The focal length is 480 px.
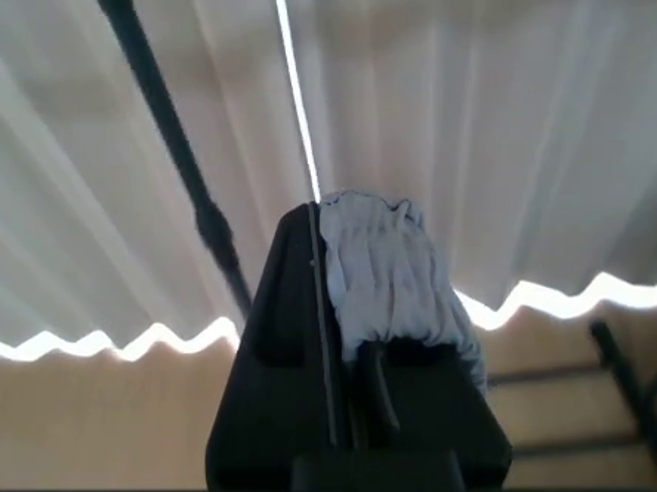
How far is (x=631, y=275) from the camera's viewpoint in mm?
1213

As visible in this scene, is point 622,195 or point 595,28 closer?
point 595,28

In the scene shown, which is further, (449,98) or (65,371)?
(65,371)

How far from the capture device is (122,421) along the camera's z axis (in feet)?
4.018

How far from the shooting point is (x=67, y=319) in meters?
1.203

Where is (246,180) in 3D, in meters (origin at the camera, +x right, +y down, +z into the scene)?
(-0.154, -0.121, 0.876)

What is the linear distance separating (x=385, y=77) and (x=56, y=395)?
1.222 m

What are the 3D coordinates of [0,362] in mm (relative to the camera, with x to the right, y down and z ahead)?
(-992, 354, 1370)

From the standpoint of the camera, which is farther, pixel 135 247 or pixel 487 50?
pixel 135 247

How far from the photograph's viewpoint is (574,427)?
1.120 metres

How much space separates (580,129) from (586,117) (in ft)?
0.077

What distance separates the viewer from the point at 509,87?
2.463 ft

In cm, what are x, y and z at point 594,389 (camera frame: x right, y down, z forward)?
(61.5, 33.5, 116.9)

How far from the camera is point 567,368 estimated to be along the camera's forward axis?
1.202 metres

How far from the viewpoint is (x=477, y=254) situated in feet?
3.555

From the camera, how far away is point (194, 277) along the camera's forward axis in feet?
3.626

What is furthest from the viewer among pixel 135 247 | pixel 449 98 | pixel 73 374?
pixel 73 374

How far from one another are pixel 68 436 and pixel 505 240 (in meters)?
1.191

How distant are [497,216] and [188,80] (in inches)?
25.34

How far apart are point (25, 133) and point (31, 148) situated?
3.2 cm

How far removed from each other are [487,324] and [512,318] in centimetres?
6.9

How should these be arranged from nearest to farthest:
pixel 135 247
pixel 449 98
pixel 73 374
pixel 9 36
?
pixel 9 36 → pixel 449 98 → pixel 135 247 → pixel 73 374

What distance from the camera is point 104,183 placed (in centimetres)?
83.4
